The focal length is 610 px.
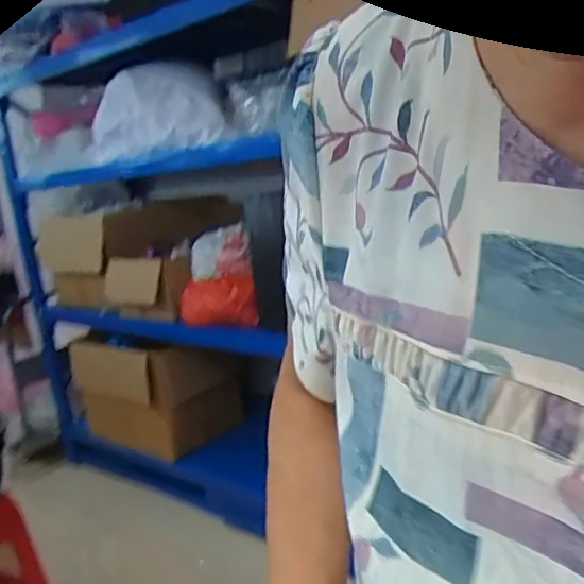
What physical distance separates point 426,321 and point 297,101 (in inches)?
4.81

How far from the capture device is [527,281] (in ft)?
0.56

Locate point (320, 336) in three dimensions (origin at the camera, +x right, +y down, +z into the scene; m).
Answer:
(0.014, 0.022, 0.310)

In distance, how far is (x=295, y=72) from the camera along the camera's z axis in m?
0.28

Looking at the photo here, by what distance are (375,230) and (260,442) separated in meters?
1.93

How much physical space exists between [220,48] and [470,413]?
1513mm

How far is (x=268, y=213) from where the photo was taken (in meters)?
1.55

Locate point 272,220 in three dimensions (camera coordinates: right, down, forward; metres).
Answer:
(-0.050, -0.182, 1.557)

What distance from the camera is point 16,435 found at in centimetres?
234.6

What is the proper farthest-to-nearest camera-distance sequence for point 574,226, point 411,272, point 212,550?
point 212,550 → point 411,272 → point 574,226

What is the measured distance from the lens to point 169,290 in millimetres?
1758

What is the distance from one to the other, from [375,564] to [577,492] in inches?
3.36

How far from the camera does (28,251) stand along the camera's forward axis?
6.982ft

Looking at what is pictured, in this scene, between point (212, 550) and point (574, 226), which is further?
point (212, 550)

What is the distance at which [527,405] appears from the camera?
0.17 meters

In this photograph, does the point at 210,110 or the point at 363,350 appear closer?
the point at 363,350

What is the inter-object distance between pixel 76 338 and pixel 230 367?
2.261 ft

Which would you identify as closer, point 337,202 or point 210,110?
point 337,202

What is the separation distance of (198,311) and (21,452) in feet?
4.10

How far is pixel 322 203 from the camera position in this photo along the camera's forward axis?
0.915 feet

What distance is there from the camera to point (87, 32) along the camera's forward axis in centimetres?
159.3

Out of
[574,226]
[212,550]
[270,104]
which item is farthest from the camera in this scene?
[212,550]

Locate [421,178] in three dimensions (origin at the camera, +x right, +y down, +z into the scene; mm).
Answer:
(45, -40, 217)
